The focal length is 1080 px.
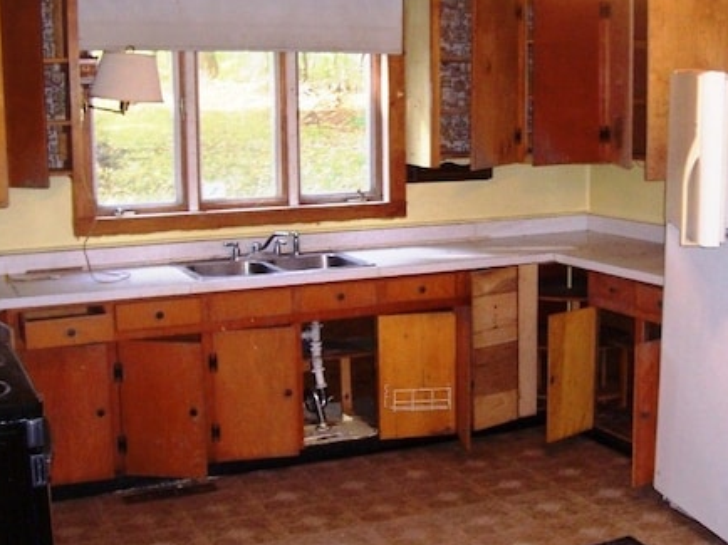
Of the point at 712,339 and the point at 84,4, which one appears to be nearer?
the point at 712,339

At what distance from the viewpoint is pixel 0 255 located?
4.56 metres

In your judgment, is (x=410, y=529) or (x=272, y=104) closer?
(x=410, y=529)

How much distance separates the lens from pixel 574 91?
4972mm

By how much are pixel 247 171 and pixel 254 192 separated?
10 centimetres

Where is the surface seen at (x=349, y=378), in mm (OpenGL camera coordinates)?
(-65, -489, -5012)

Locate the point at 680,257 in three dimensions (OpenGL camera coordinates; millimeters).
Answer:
(1150, 55, -3881)

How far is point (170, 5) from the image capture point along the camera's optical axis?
4.55 meters

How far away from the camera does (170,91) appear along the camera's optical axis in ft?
15.6

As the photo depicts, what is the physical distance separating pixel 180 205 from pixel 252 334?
78cm

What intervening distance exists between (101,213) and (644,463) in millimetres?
2500

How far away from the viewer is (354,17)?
4867mm

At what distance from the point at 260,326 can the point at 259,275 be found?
21 centimetres

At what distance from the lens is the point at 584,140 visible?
5.02 meters

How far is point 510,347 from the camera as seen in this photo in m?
4.82

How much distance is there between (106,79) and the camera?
425 centimetres

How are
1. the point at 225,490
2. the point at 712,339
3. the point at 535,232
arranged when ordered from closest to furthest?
the point at 712,339 < the point at 225,490 < the point at 535,232

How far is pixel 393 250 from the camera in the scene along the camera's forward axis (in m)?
5.04

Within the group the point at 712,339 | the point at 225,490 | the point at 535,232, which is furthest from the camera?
the point at 535,232

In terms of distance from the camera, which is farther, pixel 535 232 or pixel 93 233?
pixel 535 232

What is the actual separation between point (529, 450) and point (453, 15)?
211 centimetres

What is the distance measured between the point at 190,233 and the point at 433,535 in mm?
1769

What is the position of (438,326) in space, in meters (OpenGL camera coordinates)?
(0.33, -0.23, -4.71)
